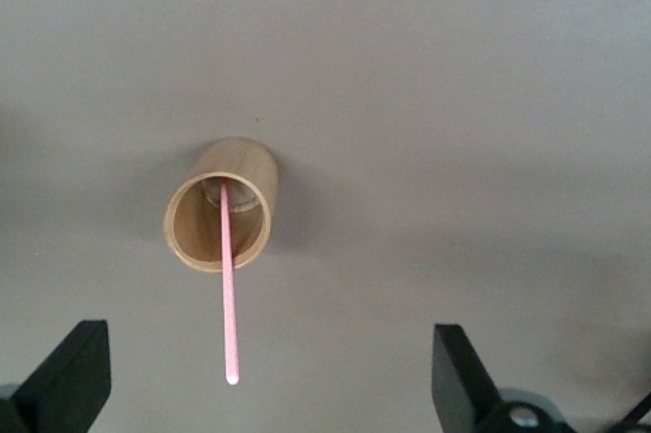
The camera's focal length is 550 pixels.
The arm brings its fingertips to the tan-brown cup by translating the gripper 4.6 centimeters left, 0.6 centimeters up and 28.8 centimeters forward.
